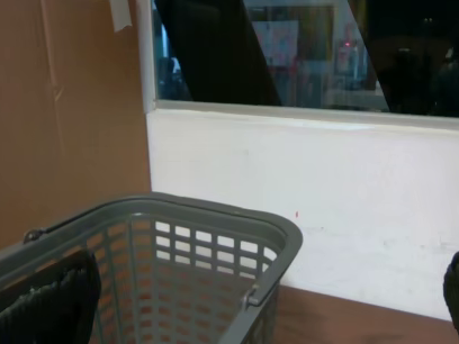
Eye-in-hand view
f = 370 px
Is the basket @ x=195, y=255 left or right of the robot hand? Left, I think.
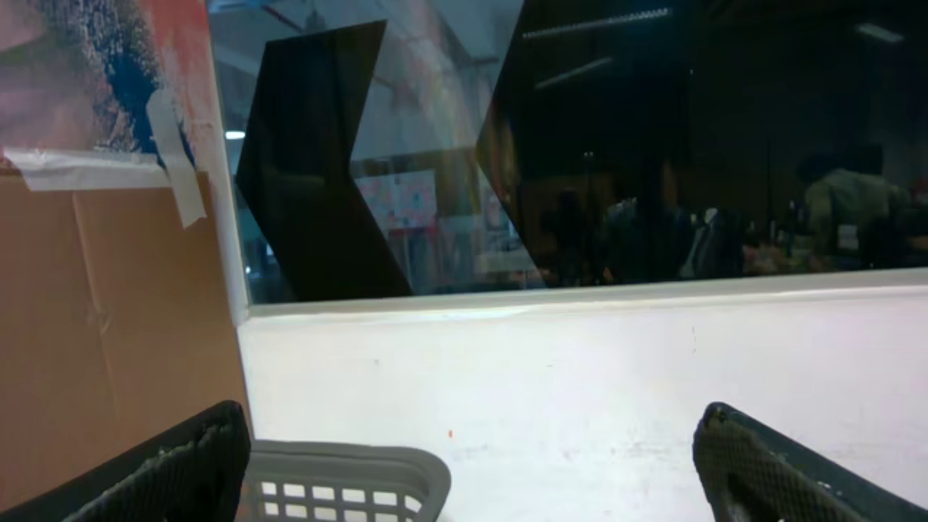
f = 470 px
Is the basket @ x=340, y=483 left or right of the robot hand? Left, I think.
